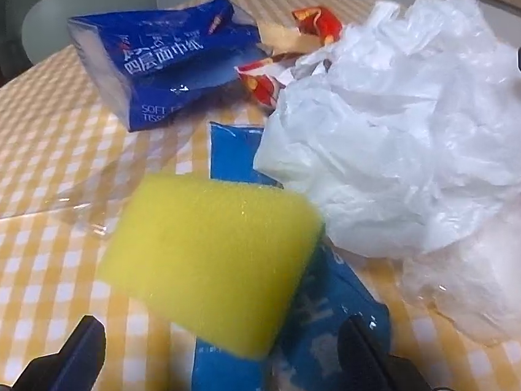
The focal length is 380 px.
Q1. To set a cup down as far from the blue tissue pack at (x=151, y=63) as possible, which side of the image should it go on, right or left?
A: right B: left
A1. A

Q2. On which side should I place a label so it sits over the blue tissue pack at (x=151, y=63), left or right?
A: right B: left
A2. B

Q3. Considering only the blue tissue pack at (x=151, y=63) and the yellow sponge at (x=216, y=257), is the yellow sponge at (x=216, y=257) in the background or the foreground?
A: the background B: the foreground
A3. B

